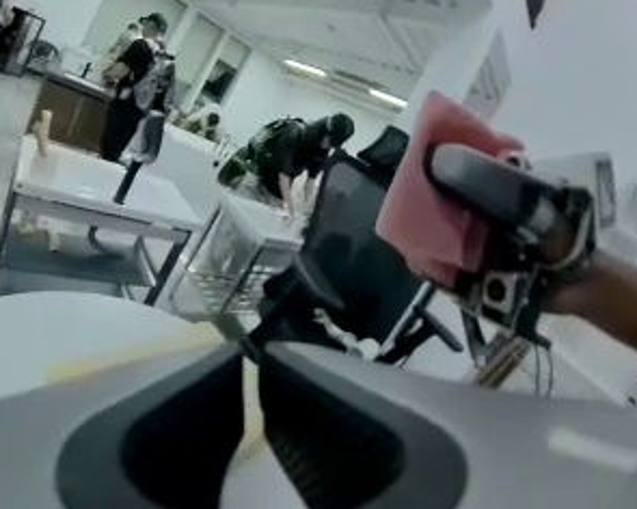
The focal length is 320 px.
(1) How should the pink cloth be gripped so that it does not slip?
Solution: Pinch a thick, bunched section of the cloth firmly between the jaws.
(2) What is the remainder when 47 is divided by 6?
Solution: The remainder is 5, because 6 multiplied by 7 is 42 and 47 minus 42 is 5.
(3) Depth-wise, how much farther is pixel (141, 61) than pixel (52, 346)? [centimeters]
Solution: 159
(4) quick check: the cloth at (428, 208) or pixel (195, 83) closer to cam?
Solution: cloth at (428, 208)
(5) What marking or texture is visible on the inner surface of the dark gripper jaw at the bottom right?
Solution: Fine ridges
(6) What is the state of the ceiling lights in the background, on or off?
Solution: Switched on
